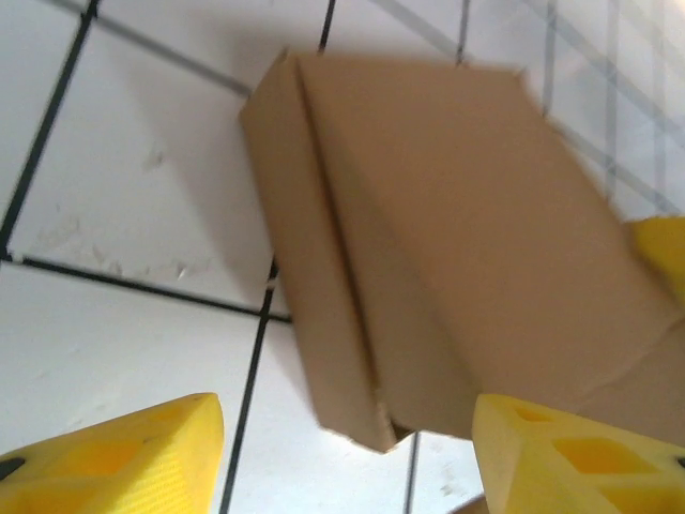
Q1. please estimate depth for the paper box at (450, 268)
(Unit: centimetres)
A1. Approx. 14.3 centimetres

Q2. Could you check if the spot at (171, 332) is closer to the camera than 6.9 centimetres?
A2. No

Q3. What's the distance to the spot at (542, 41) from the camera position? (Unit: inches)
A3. Approx. 13.7 inches

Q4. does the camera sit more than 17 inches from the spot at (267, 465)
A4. No

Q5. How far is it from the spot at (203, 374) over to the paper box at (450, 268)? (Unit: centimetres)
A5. Approx. 10.8 centimetres

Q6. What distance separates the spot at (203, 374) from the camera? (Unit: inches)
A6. Approx. 6.8 inches

